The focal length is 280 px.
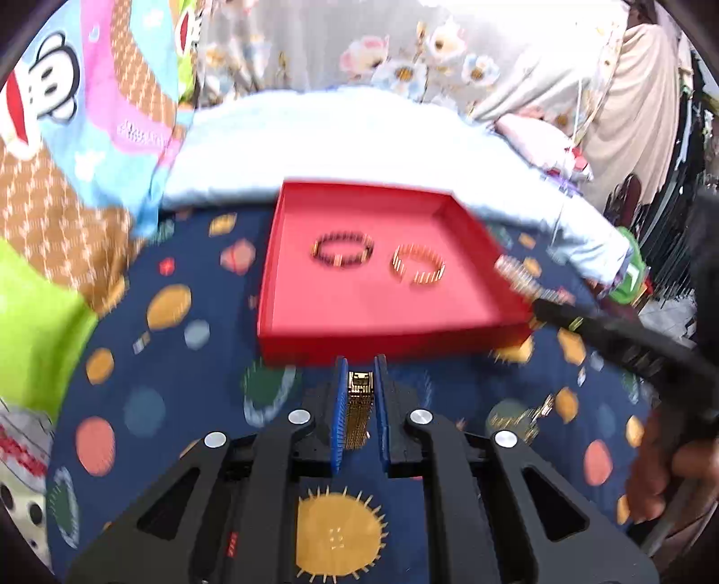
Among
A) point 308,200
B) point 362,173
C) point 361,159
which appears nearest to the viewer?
point 308,200

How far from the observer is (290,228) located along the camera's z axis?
325 millimetres

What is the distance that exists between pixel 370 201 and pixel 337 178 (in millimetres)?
62

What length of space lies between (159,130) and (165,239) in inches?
10.57

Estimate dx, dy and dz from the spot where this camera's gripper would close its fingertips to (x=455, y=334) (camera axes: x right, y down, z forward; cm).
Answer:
(7.1, -0.3, 6.4)

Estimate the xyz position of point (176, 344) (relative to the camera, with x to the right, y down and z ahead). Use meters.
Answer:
(-0.156, 0.045, 0.195)

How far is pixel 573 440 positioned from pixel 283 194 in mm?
415

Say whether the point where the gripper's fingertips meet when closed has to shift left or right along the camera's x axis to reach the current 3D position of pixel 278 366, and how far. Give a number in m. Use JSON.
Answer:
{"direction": "left", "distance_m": 0.060}

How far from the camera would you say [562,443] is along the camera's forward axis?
171mm

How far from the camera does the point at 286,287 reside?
0.845ft

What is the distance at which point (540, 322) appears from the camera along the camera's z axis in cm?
15.7

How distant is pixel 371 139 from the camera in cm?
54.2

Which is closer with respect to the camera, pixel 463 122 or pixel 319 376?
pixel 319 376

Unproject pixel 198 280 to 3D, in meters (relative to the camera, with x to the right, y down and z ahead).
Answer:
(-0.165, -0.011, 0.249)

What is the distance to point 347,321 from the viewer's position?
241 mm

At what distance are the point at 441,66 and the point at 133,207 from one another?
1.123 m

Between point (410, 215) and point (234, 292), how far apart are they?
265 millimetres

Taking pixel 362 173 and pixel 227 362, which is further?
pixel 362 173

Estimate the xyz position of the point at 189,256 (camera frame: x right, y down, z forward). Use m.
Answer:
(-0.195, -0.040, 0.273)

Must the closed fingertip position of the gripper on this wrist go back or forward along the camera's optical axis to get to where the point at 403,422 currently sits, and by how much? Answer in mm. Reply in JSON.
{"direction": "back", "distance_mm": 55}

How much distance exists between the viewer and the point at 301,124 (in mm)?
578

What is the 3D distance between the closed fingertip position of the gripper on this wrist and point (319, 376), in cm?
8.2

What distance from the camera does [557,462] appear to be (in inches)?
6.24

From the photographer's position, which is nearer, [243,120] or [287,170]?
[287,170]

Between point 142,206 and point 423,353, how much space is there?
37.0cm

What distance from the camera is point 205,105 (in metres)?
0.771

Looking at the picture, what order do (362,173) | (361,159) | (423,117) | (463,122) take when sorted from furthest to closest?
(463,122) → (423,117) → (361,159) → (362,173)
